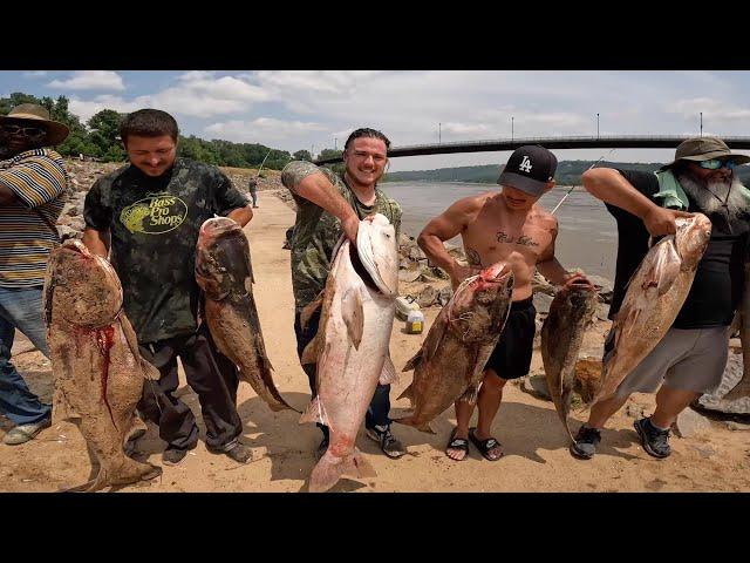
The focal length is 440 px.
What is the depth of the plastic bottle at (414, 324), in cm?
741.0
